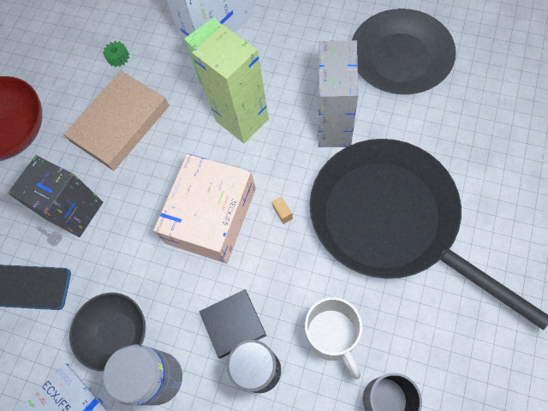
### Report the depth value at the bowl located at (105,329). (in centimeters)
83.0 cm

### Distance of the key located at (51,236) from the lens? (in centimeters)
89.6 cm

### Which is at less depth: the spot at pixel (373,165) or the box located at (337,92)?
The box located at (337,92)

### The spot at pixel (132,103) vs the spot at pixel (147,360): is the first one farther from the camera?
Yes

